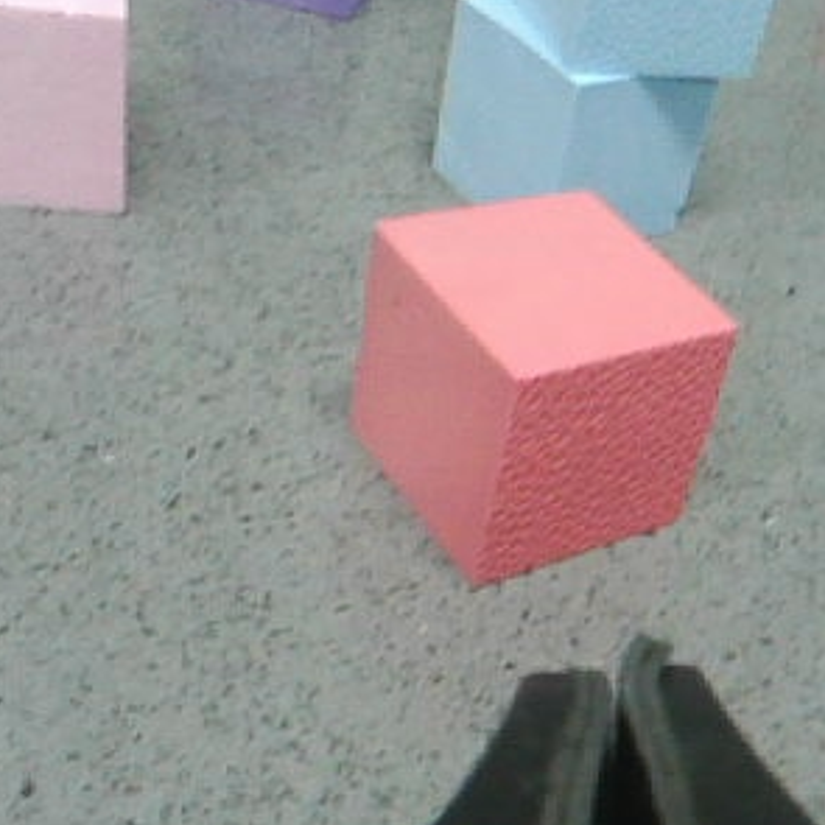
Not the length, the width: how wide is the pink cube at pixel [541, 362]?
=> Approx. 9.2cm
